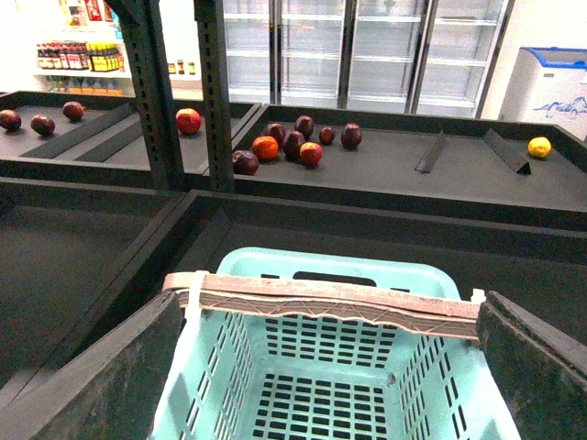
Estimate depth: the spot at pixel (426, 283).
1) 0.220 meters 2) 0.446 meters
2) 0.446 meters
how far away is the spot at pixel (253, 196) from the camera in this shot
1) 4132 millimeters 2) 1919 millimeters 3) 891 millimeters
3) 891 millimeters
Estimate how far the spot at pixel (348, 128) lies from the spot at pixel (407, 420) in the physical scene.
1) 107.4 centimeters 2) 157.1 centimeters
1) 107.4 centimeters
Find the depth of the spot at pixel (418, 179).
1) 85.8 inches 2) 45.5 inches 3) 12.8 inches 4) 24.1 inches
2) 45.5 inches
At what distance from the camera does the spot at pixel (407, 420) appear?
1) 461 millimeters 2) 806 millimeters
1) 461 millimeters
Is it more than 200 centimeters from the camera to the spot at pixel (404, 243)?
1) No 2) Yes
1) No
